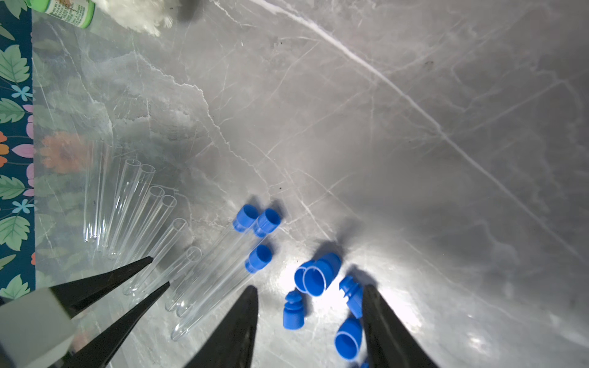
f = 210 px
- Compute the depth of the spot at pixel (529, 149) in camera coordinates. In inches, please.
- Estimated at 3.9 inches.
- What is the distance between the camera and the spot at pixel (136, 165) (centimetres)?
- 26.6 centimetres from the camera.
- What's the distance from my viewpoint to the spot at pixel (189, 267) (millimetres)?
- I'd say 220 millimetres.
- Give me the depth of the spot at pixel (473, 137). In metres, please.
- About 0.110 metres from the camera.
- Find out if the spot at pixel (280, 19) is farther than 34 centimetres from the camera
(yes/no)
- no
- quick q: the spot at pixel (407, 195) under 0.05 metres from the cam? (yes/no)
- no
